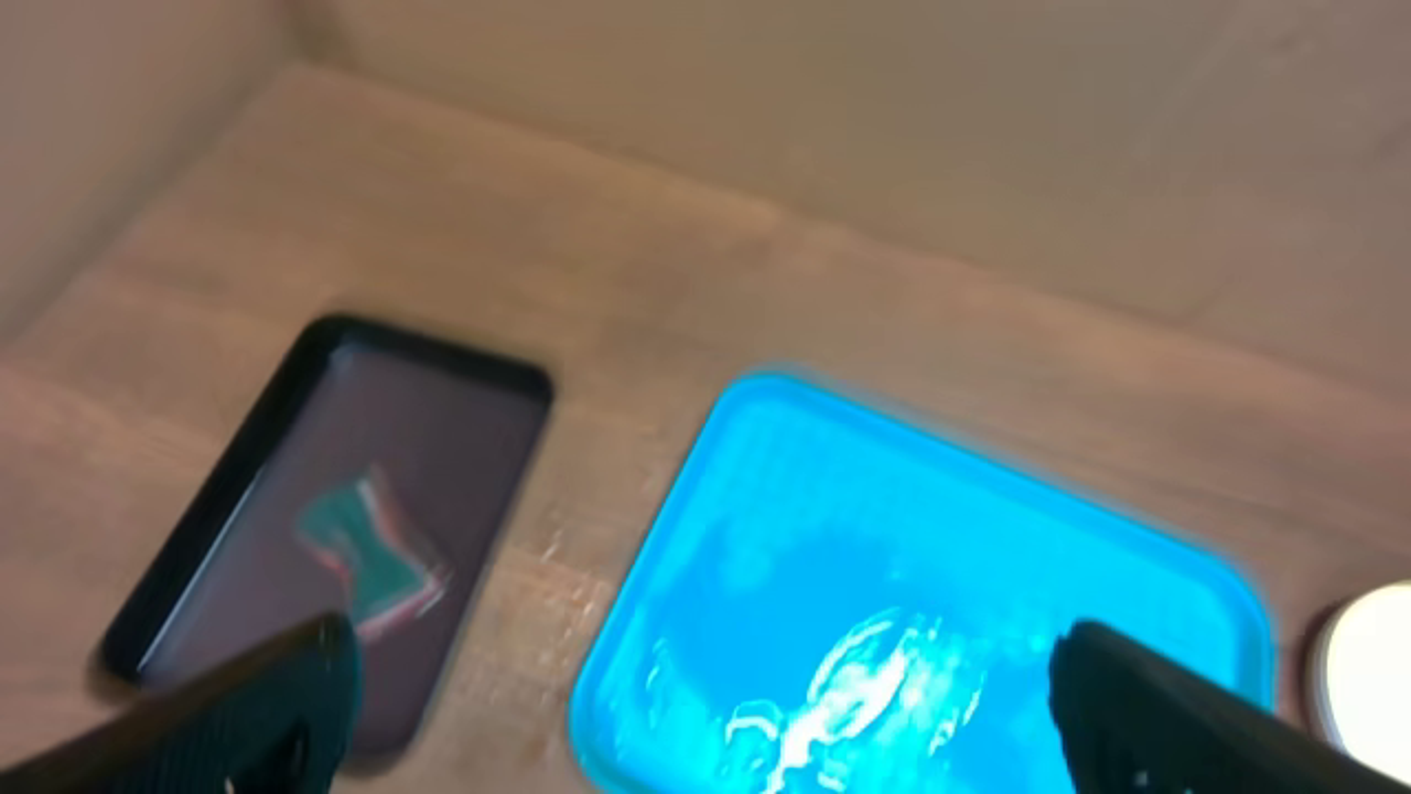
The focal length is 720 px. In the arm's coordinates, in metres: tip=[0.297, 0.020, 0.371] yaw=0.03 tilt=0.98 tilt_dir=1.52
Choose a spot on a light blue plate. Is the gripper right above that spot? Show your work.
Light blue plate: at (865, 576)
Going straight down, the gripper lands at: (631, 768)
Offset right in the picture ~ 0.153 m
Offset up in the picture ~ 0.119 m
Picture right, in the arm's axes = (cos(yaw), sin(yaw)) = (cos(0.03), sin(0.03)) = (1.000, 0.030)
Picture up, in the arm's axes = (-sin(yaw), cos(yaw)) = (-0.030, 1.000)
Move = offset right * picture right + offset up * picture up = 0.153 * (1.000, 0.030) + 0.119 * (-0.030, 1.000) = (0.149, 0.124) m
New position = tip + move = (0.297, 0.020) + (0.149, 0.124) = (0.446, 0.144) m
Length of the move = sqrt(0.149**2 + 0.124**2) = 0.194 m
Lined up (within 0.02 m)? 0.194 >= 0.02, so no
